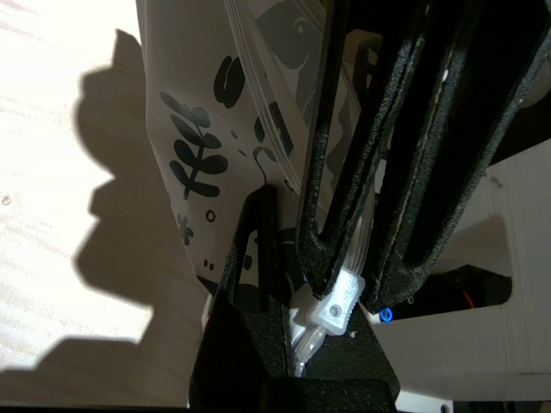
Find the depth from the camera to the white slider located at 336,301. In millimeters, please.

The white slider located at 336,301 sits about 81 mm away.

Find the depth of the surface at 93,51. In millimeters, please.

The surface at 93,51 sits about 256 mm away.

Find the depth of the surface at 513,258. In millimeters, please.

The surface at 513,258 sits about 252 mm away.

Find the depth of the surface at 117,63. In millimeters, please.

The surface at 117,63 sits about 262 mm away.

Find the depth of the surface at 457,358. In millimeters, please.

The surface at 457,358 sits about 269 mm away.

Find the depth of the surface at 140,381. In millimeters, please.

The surface at 140,381 sits about 198 mm away.

